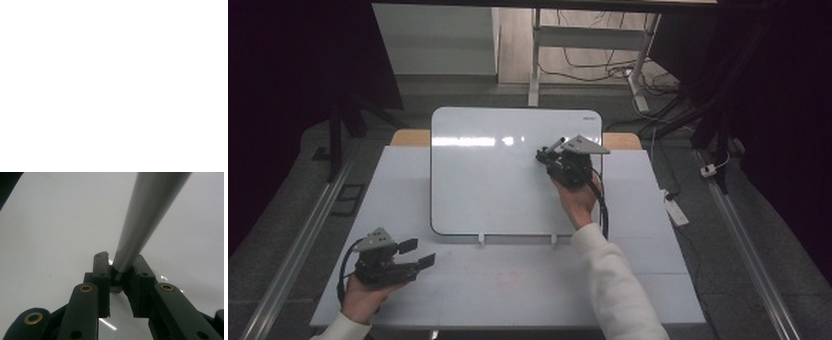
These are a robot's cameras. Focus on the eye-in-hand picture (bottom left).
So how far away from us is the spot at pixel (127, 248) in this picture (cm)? It's about 7.0 cm away.
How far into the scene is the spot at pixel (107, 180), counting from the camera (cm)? Roughly 22.2 cm from the viewpoint.
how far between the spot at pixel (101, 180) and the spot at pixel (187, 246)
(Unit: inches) Looks like 5.9 in.
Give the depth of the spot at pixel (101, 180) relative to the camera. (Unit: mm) 225 mm, roughly.
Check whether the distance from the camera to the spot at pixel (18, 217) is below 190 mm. No.
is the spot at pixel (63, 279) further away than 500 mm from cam No.
